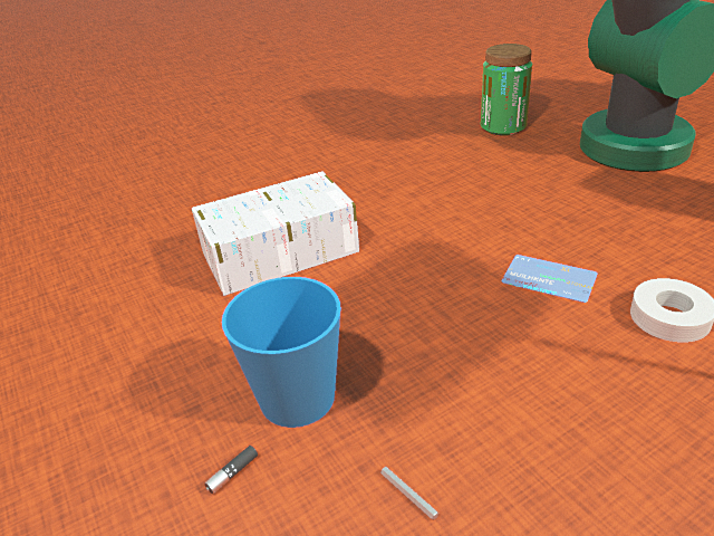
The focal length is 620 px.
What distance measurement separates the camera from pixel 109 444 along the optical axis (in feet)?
1.662

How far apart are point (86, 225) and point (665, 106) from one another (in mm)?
757

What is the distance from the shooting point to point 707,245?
2.197 ft

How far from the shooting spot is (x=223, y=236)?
2.086ft

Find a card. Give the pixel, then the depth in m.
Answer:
(550, 278), 0.641 m

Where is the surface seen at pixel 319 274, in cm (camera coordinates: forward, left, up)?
(67.8, 4.1, -0.7)

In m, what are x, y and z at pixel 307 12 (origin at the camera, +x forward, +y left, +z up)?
(1.628, 0.131, 0.669)

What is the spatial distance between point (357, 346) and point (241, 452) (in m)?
0.152

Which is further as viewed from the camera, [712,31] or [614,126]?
[614,126]

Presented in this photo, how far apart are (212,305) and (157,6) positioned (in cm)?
149.4

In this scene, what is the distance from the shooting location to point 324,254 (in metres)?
0.687

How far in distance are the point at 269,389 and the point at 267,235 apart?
0.213 m

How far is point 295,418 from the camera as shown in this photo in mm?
498

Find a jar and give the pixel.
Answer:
(505, 88)

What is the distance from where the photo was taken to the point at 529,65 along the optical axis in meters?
0.878

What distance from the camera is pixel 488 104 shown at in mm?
912

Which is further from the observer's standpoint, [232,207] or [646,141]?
[646,141]

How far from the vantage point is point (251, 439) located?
0.501 metres

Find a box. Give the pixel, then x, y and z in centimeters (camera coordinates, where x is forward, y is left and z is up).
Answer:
[276, 231], at (64.5, 8.5, 3.8)
